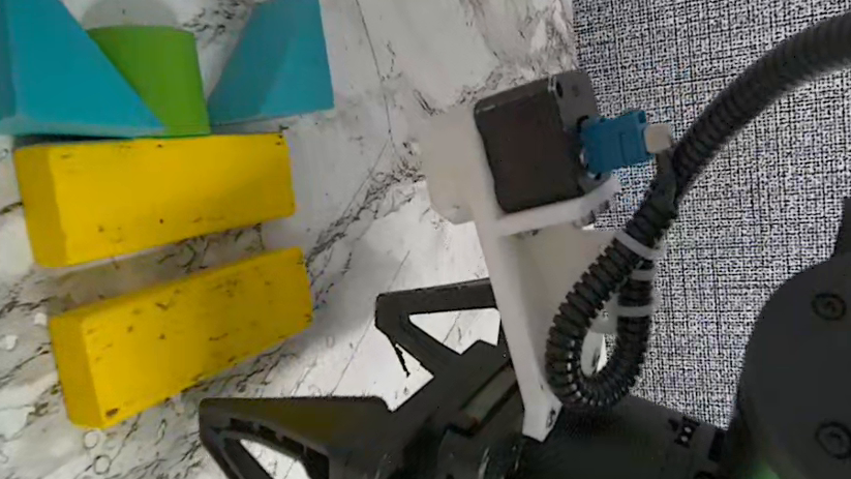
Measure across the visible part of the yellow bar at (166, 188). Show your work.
Real span: about 8.6 cm
Edge pixels: (25, 209), (291, 171)
Apparent span = sqrt((291 - 25)^2 + (209 - 171)^2) = 269 px
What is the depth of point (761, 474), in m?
0.116
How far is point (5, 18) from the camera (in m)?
0.150
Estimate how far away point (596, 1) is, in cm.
64.7
